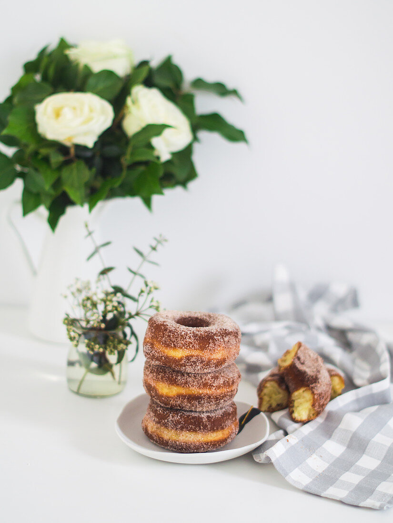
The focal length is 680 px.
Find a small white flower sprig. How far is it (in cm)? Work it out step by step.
Location: (110, 306)
Edges: (87, 351), (158, 236)
Span in pixels = √((158 − 87)² + (351 − 236)²) = 135 px
True span ≈ 15.1 cm
Depth = focal length × true span / span in pixels = 680 × 15.1 / 135 = 76.1 cm
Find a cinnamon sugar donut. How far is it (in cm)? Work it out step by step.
Location: (191, 341)
Edges: (145, 339), (239, 342)
Span in pixels = √((239 − 145)² + (342 − 339)²) = 94 px
True span ≈ 8.9 cm
Depth = focal length × true span / span in pixels = 680 × 8.9 / 94 = 64.4 cm
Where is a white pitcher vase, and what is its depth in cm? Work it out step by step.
Location: (62, 271)
Edges: (40, 338), (85, 205)
Span in pixels = √((85 − 40)² + (338 − 205)²) = 140 px
True span ≈ 18.4 cm
Depth = focal length × true span / span in pixels = 680 × 18.4 / 140 = 89.4 cm
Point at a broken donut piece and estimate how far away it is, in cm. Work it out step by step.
Location: (305, 382)
Edges: (298, 341), (312, 419)
Span in pixels = √((312 − 298)² + (419 − 341)²) = 79 px
True span ≈ 8.3 cm
Depth = focal length × true span / span in pixels = 680 × 8.3 / 79 = 71.4 cm
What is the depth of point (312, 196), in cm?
101.5
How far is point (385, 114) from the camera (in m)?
0.985
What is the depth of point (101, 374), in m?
0.771
